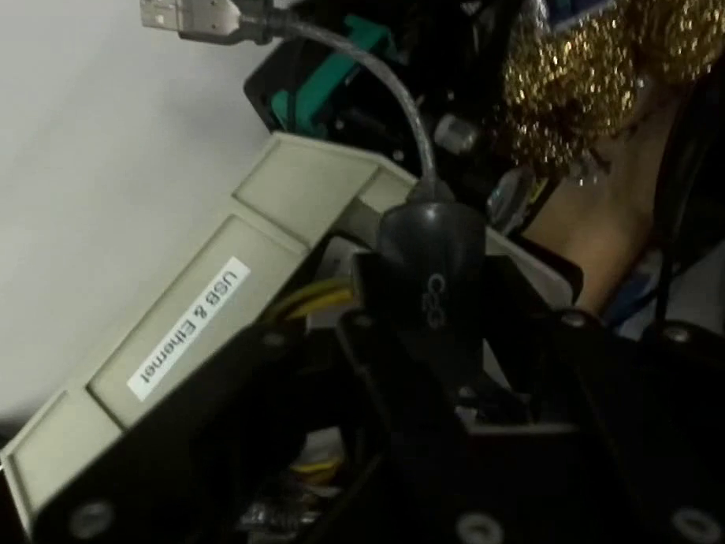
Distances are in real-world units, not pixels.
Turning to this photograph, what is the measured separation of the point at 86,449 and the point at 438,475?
13.0 centimetres

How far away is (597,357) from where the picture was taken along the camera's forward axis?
0.340ft

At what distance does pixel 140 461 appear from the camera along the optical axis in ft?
0.274

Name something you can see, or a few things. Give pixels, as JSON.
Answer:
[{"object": "USB plug", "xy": [202, 15]}]

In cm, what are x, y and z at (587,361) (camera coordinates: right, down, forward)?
(3.9, 1.6, 10.2)

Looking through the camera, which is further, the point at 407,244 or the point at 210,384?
the point at 407,244

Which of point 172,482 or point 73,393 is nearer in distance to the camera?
point 172,482

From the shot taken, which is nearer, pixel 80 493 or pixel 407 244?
pixel 80 493

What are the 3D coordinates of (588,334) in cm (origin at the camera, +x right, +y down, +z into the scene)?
(4.3, 1.2, 11.3)

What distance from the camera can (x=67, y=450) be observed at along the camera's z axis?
0.550 feet

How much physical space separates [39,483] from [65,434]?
1.6 centimetres

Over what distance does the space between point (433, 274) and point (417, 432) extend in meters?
0.068

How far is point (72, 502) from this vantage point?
0.076m

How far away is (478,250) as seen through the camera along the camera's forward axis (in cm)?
15.2

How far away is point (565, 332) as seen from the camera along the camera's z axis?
11.3cm

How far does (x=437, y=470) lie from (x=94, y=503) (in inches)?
1.81

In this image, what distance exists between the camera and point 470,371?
15.2cm

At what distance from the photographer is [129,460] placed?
8.4cm
